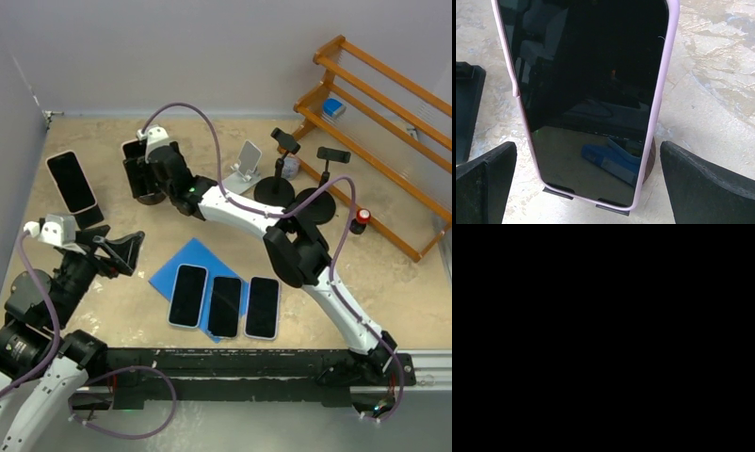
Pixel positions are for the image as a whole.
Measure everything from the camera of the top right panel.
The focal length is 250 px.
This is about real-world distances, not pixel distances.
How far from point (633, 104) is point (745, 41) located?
0.214 meters

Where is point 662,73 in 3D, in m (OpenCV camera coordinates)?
(0.022, -0.015, 0.100)

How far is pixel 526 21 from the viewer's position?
0.334 feet

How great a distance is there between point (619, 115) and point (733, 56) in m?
0.198

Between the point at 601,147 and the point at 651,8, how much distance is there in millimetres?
77

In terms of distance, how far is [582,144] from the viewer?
0.140 m

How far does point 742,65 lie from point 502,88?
0.257 metres

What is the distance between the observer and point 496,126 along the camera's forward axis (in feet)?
0.848

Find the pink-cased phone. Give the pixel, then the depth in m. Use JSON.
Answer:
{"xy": [589, 78], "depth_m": 0.111}

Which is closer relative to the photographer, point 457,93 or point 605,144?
point 605,144

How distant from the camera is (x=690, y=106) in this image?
248 mm

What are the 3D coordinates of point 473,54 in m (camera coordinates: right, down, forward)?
(-0.161, -0.070, 0.290)

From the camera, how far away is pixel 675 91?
0.254 meters

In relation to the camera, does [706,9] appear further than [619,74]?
Yes

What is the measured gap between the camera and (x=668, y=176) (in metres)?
0.138

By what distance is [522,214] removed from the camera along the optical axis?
0.228 m

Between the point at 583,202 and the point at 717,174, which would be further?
the point at 583,202

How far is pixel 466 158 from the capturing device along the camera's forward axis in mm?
248
